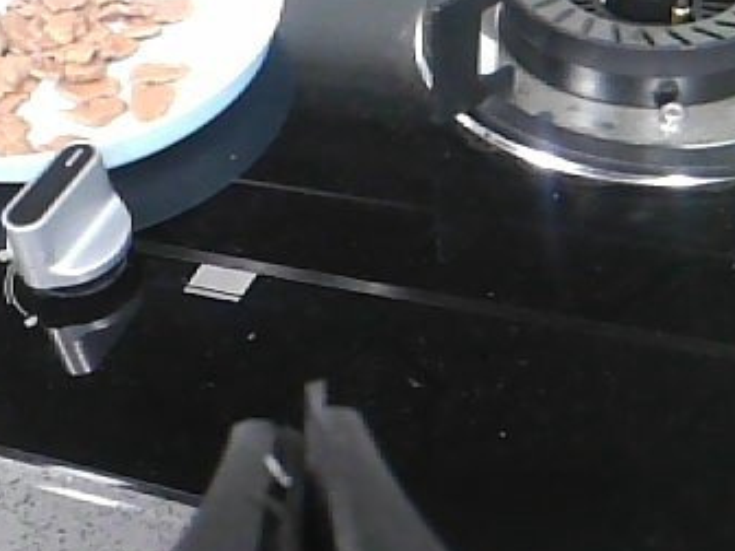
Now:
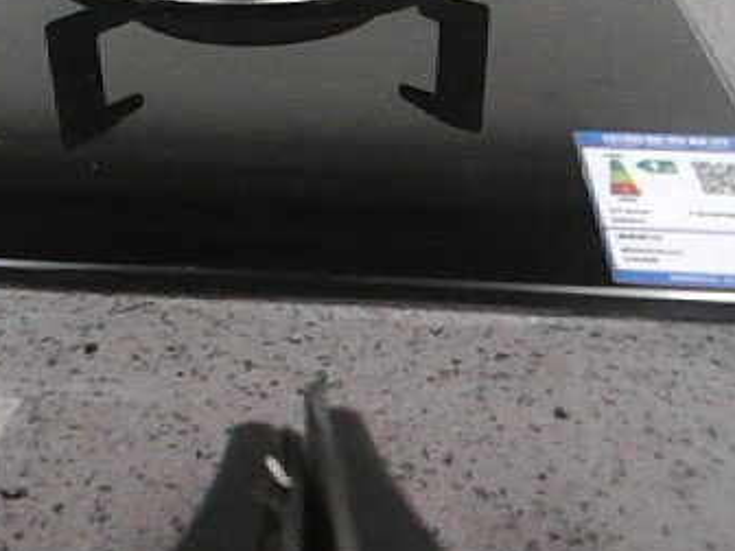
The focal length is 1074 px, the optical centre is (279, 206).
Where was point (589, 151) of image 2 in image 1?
out of view
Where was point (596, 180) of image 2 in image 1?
out of view
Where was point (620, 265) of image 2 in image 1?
out of view
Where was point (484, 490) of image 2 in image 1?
out of view
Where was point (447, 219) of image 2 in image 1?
out of view
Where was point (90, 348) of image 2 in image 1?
out of view
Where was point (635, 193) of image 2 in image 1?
out of view
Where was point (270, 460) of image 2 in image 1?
on the gripper
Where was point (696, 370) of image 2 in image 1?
out of view
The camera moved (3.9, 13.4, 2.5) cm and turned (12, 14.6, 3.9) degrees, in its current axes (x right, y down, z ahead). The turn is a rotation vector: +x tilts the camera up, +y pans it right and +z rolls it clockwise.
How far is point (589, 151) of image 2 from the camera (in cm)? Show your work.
In image 1: out of view, so can't triangulate
Depth by eye ≈ 27.2 cm
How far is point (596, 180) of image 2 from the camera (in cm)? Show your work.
In image 1: out of view, so can't triangulate
Depth by eye ≈ 26.1 cm
